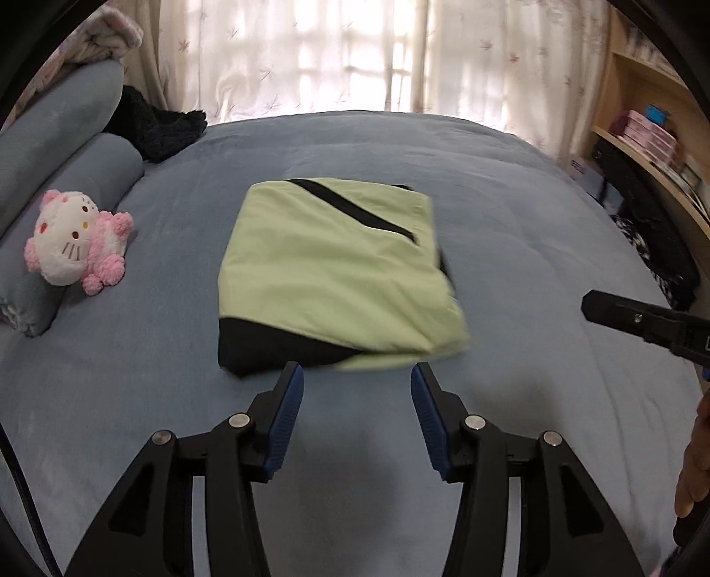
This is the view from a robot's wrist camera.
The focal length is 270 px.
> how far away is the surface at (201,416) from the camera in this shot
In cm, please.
23.1
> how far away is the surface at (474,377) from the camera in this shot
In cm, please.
27.0
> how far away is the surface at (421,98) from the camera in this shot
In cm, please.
85.4
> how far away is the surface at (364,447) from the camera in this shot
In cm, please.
22.6
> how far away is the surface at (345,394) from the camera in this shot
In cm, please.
25.9
